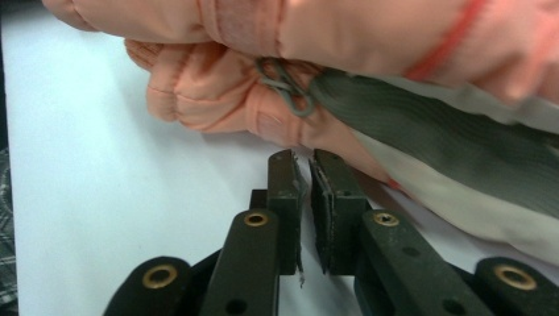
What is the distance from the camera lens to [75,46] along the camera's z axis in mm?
194

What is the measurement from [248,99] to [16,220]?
0.122 metres

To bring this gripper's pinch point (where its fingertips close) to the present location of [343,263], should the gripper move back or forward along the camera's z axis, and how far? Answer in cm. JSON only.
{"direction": "back", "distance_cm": 3.5}

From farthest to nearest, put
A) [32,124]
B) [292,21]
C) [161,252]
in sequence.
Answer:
1. [32,124]
2. [161,252]
3. [292,21]

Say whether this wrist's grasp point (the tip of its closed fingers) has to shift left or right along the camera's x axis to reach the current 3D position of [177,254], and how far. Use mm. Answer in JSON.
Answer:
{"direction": "left", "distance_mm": 50}

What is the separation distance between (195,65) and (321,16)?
5.6 cm

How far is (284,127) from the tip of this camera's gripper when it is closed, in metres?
0.021

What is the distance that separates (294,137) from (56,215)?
0.379ft

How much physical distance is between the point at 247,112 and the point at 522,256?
0.106m

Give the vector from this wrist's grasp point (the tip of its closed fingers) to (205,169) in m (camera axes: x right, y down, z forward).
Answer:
(-0.043, -0.001, 0.022)

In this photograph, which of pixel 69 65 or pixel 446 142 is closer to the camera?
pixel 446 142

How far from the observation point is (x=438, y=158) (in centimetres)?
10.0

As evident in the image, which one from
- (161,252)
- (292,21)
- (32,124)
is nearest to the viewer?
(292,21)

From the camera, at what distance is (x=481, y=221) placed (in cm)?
9.9

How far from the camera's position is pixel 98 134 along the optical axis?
0.499 feet

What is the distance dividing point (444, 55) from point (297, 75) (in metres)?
0.053

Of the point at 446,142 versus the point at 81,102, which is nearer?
the point at 446,142

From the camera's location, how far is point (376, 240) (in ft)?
0.204

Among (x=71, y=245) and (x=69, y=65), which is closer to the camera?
(x=71, y=245)

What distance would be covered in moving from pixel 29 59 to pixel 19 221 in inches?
4.85

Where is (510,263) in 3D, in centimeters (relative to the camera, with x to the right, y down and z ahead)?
(4.6, 2.1, 5.6)

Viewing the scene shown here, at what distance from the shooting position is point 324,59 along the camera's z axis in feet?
0.284

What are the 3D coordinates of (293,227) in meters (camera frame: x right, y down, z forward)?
(0.004, 0.018, 0.075)

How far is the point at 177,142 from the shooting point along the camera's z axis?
144mm

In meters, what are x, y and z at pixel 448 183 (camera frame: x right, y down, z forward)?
(0.059, 0.009, 0.100)

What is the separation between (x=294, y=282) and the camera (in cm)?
9.6

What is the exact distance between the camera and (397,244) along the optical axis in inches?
2.39
